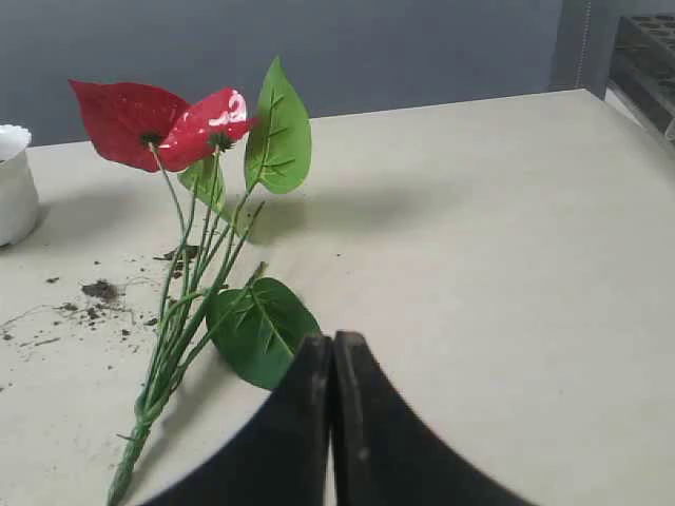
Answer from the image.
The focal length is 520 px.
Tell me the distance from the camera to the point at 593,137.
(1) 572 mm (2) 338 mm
1
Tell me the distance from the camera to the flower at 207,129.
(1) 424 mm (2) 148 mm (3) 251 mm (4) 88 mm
1
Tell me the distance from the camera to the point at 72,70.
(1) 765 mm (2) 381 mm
1
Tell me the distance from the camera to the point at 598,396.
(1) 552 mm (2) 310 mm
2
